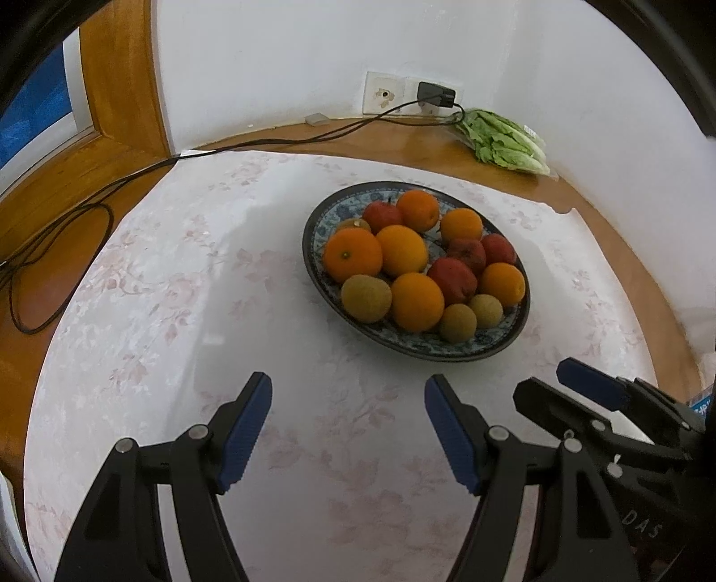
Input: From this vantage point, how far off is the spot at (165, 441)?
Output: The spot at (165, 441) sits about 4.4 inches away.
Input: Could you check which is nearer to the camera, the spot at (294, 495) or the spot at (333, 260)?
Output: The spot at (294, 495), I think.
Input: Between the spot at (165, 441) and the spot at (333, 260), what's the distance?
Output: They're about 5.6 inches apart.
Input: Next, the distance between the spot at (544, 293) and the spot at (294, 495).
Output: 9.9 inches
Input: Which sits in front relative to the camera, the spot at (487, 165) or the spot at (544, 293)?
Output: The spot at (544, 293) sits closer.
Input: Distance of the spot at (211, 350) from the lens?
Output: It's about 5.8 inches away.
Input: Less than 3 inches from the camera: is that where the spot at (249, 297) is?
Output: No
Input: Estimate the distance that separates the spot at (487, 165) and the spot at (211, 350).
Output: Best guess: 18.0 inches.
